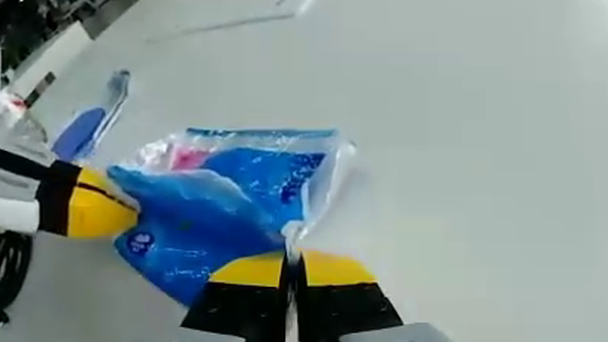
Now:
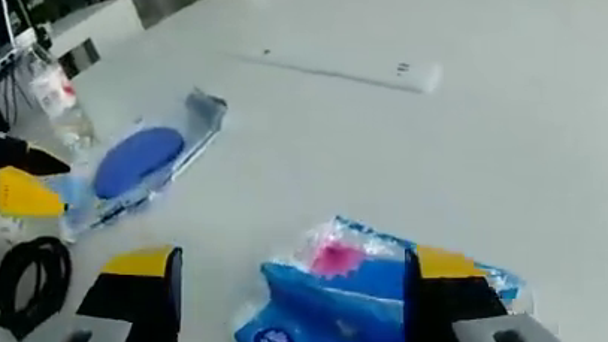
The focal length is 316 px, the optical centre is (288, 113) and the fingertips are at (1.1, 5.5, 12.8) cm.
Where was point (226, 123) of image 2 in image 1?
[132, 88]
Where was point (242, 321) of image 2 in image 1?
[120, 232]
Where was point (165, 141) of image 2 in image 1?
[92, 118]
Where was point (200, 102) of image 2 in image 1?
[116, 79]
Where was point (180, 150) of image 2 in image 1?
[100, 120]
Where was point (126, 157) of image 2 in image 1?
[65, 142]
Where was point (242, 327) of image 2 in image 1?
[119, 236]
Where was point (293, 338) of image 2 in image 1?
[154, 236]
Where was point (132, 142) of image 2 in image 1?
[69, 129]
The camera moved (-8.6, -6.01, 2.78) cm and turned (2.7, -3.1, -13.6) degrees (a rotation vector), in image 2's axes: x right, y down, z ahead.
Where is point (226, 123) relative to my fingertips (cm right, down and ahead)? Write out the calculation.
Same point in image 1: (132, 88)
Lens distortion: too large to triangulate
Depth ≈ 33.0 cm
Right of the camera = (x - centre x) · depth / focal length = (226 - 288) · 33.0 / 316 = -6.5 cm
Down from the camera = (y - centre y) · depth / focal length = (123 - 113) · 33.0 / 316 = 1.0 cm
Offset = (right, down, depth) - fingertips = (-6.5, 1.0, 33.0) - (1.1, 5.5, 12.8) = (-7.6, -4.5, 20.2) cm
Between the fingers? no
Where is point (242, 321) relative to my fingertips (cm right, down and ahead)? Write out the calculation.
Same point in image 1: (120, 232)
Lens distortion: too large to triangulate
Depth ≈ 15.0 cm
Right of the camera ≈ -2.6 cm
Down from the camera ≈ 11.9 cm
Offset = (right, down, depth) - fingertips = (-2.6, 11.9, 15.0) - (1.1, 5.5, 12.8) = (-3.7, 6.4, 2.2) cm
Between the fingers? no
